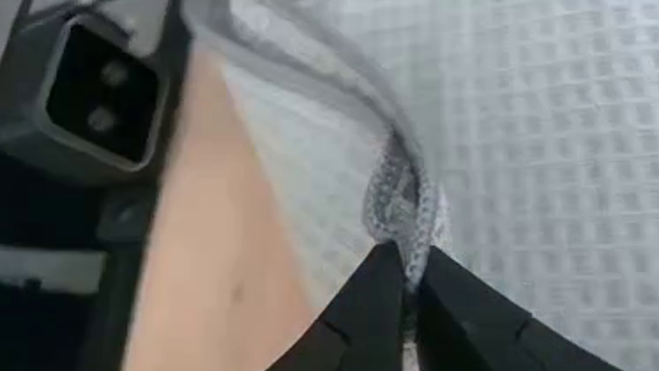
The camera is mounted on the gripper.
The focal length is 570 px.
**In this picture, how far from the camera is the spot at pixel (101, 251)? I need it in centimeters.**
That's 21.9 cm.

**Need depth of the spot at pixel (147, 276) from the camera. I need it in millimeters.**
Roughly 203 mm.

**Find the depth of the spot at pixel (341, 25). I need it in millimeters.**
Maybe 203 mm.

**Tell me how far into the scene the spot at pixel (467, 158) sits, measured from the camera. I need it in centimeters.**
Roughly 16.2 cm from the viewpoint.

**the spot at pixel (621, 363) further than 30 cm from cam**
Nope

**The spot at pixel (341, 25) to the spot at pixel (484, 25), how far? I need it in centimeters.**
Just about 5.2 cm.

